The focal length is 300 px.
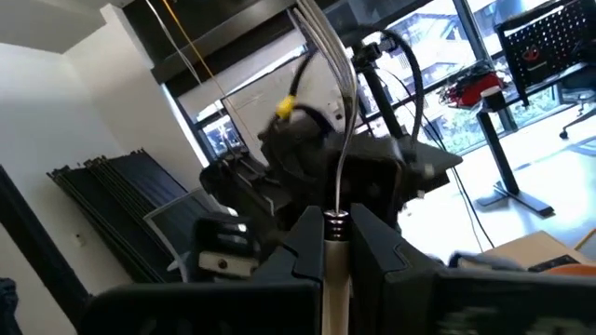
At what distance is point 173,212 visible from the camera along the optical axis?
2048 mm

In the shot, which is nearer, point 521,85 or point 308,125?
point 308,125

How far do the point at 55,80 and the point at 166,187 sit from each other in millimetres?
1525

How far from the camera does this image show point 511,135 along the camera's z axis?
10.127 feet

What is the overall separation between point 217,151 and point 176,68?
98.3 centimetres

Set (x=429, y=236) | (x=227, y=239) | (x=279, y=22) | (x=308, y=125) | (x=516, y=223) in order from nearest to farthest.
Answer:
(x=227, y=239), (x=308, y=125), (x=516, y=223), (x=429, y=236), (x=279, y=22)

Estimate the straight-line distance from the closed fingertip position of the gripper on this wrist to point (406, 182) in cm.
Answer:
8.7

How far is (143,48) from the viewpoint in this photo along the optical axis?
3.239 m

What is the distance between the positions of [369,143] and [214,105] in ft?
11.002

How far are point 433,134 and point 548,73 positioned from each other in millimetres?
1548

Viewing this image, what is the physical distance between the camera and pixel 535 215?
1.908 meters

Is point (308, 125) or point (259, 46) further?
point (259, 46)

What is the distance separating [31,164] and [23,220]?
8.503ft

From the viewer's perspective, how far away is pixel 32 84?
274.7cm

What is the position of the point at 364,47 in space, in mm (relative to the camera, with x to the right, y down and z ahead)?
(193, -380, 957)

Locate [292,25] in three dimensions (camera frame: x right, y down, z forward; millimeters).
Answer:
(-113, -1444, 3067)

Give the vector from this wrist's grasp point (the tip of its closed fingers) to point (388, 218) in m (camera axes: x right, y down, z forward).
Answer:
(0.042, 0.013, 0.078)

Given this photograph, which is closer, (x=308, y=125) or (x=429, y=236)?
(x=308, y=125)

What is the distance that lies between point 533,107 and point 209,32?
131.21 inches

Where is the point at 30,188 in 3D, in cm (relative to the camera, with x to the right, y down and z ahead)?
(-210.1, 16.2, 229.3)

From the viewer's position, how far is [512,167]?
261.4 centimetres

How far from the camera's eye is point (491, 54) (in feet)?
10.092

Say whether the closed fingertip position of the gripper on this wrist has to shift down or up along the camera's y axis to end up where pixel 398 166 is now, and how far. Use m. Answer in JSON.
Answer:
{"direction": "up", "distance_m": 0.019}

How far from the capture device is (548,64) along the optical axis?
5.367 ft

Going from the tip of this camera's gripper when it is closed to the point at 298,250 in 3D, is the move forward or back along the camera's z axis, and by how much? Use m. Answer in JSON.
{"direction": "back", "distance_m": 0.039}

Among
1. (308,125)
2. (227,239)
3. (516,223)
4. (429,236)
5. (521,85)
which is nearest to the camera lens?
(227,239)

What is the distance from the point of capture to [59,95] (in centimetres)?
291.9
